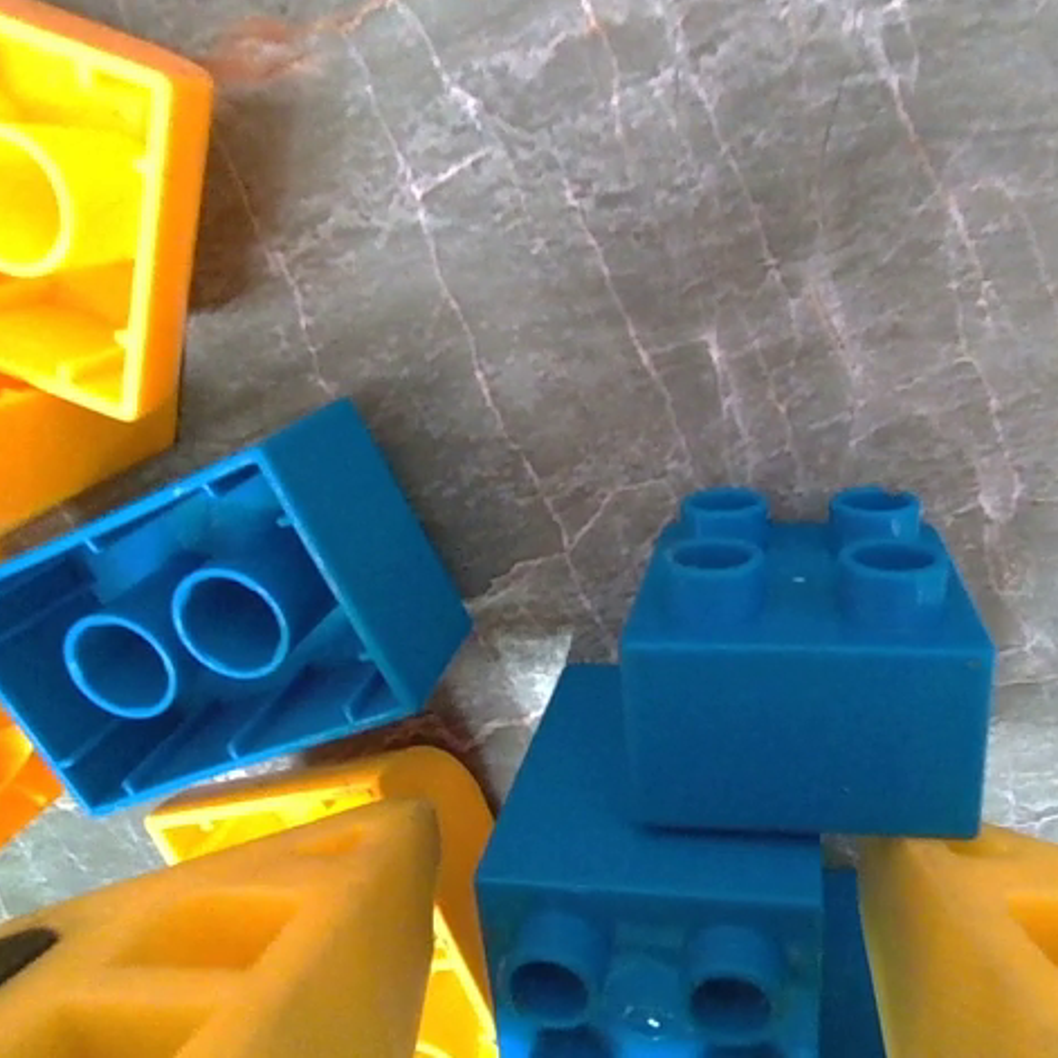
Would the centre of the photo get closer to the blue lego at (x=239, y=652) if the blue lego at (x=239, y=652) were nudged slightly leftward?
No
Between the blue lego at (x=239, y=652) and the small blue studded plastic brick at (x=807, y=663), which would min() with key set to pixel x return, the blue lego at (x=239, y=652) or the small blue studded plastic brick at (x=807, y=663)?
The blue lego
